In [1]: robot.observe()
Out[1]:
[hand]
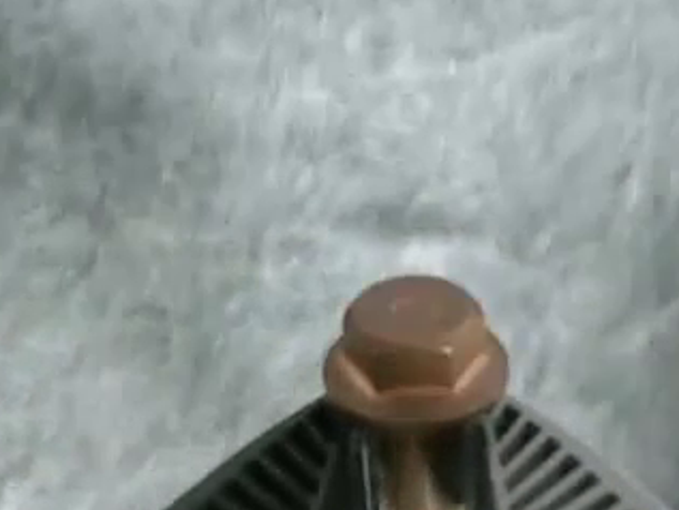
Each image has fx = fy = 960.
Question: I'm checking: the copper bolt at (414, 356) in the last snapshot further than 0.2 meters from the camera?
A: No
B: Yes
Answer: A

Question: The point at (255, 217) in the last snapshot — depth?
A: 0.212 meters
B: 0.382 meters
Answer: A

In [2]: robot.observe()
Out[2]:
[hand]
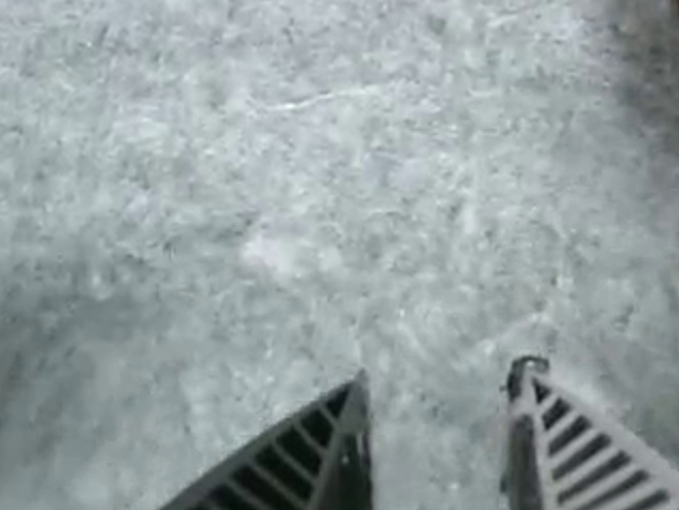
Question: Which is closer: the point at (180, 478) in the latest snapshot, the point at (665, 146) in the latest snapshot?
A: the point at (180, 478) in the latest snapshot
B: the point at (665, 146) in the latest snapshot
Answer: A

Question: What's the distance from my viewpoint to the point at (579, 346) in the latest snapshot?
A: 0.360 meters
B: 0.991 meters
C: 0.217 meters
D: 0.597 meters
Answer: C

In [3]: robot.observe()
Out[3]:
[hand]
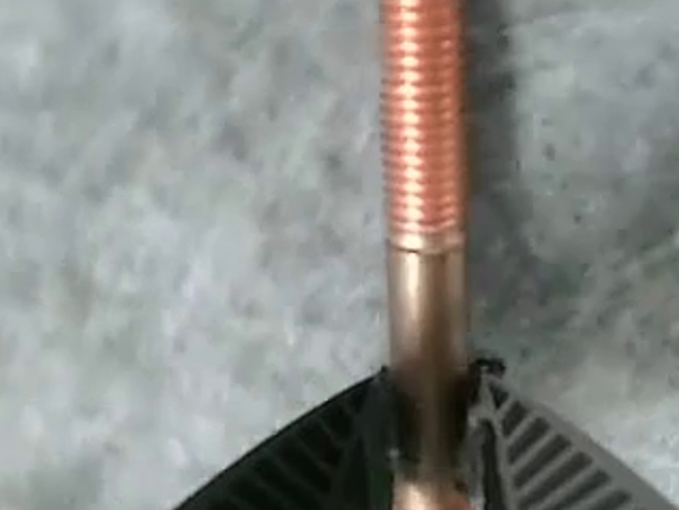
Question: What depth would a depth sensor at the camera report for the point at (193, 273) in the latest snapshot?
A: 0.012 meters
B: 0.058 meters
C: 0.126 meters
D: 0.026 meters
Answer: C

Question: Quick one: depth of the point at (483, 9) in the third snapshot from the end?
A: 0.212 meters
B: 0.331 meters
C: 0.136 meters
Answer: A

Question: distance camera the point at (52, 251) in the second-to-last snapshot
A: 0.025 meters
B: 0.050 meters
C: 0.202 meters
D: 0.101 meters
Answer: C

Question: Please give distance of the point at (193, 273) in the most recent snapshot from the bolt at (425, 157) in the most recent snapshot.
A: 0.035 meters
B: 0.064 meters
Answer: A

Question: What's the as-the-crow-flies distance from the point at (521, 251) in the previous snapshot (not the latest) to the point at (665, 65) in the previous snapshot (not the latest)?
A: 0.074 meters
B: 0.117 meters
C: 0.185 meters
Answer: A

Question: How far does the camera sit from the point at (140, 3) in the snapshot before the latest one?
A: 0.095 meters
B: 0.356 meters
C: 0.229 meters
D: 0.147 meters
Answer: C

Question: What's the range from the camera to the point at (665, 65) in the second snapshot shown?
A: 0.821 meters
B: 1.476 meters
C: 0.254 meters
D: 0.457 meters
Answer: C

